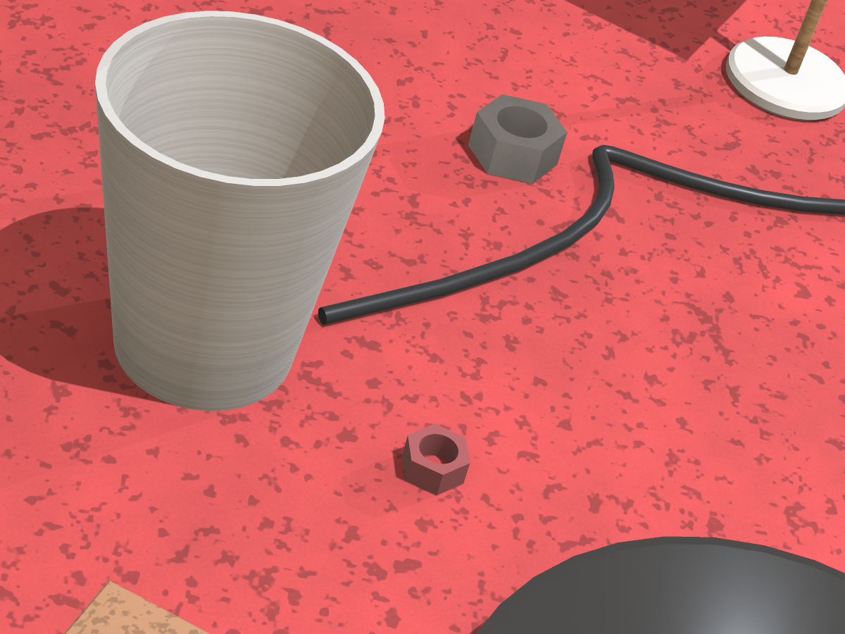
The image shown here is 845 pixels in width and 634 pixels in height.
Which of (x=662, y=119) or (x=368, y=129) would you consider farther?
(x=662, y=119)

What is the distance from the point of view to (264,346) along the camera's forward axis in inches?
21.56

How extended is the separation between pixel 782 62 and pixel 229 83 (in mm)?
315

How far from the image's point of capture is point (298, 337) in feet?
1.853

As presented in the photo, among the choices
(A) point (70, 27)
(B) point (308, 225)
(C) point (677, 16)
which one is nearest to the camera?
(B) point (308, 225)

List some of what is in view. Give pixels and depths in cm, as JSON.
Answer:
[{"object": "nut", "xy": [517, 139], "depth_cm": 67.9}]

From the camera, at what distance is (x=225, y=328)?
533 millimetres

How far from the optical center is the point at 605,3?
2.625 feet

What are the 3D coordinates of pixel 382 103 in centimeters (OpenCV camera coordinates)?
(-1.2, -6.5, 52.6)

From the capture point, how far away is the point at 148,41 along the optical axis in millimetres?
534

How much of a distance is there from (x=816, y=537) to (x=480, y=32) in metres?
0.291

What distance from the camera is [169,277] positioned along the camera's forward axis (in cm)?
51.9

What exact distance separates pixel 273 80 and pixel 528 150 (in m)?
0.150

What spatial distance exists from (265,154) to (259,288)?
0.068 m

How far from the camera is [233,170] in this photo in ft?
1.896

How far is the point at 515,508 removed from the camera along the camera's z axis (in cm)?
56.0

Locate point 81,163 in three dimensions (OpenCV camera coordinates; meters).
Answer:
(-0.127, -0.057, 0.644)

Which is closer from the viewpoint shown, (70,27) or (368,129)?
(368,129)
